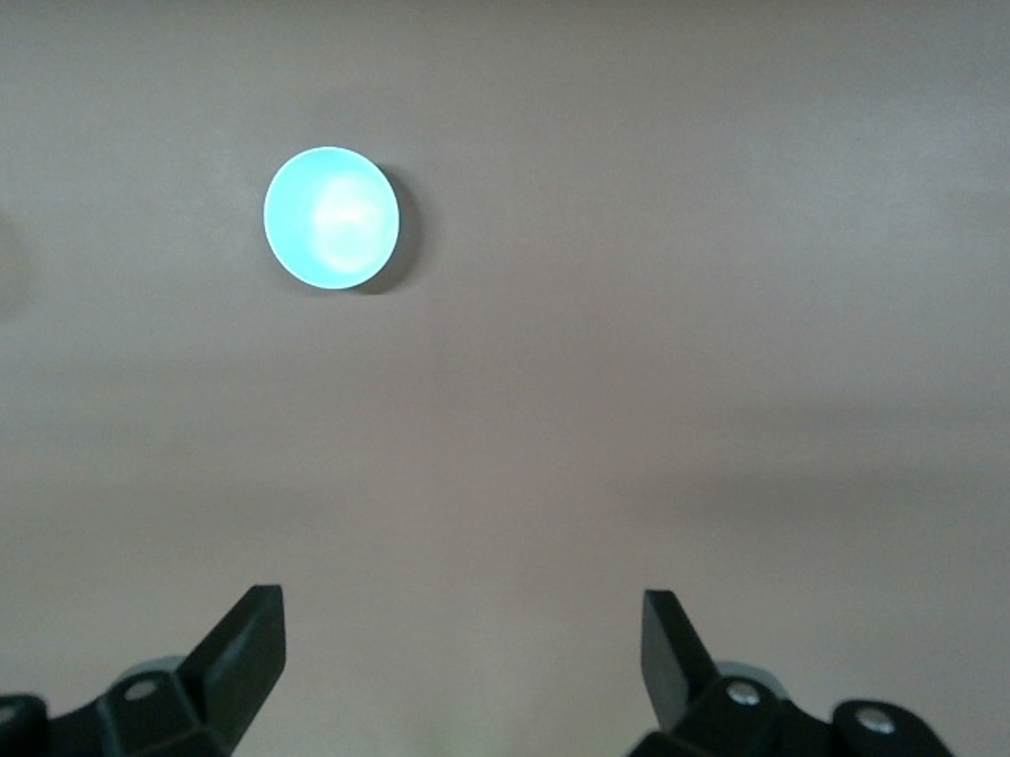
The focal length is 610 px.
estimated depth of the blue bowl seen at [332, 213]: 56.6 centimeters
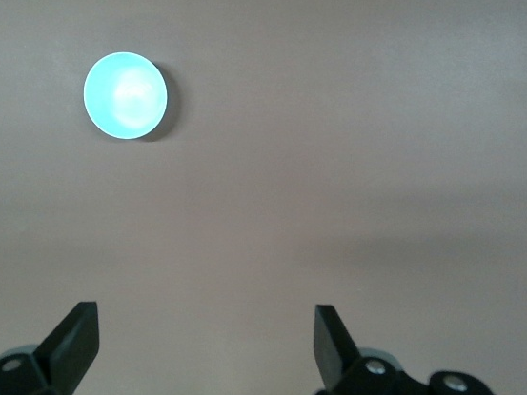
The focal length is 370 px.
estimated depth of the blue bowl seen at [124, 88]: 55.5 centimeters
